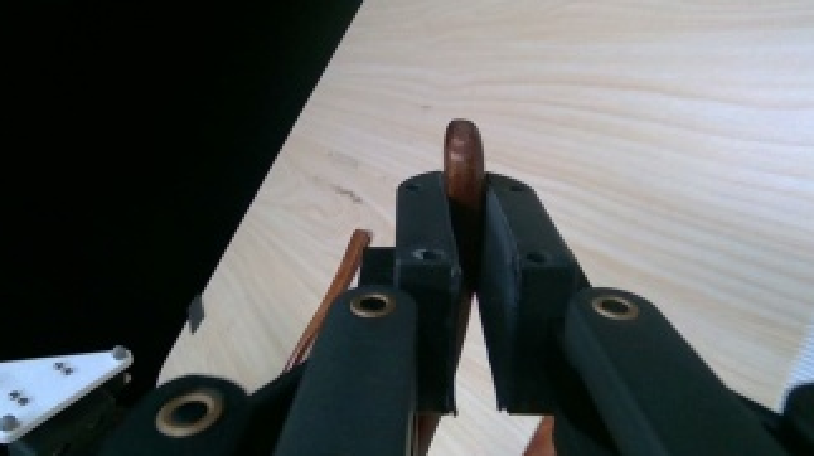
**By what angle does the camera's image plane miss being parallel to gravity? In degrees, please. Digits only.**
35

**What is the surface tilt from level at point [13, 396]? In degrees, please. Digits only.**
52

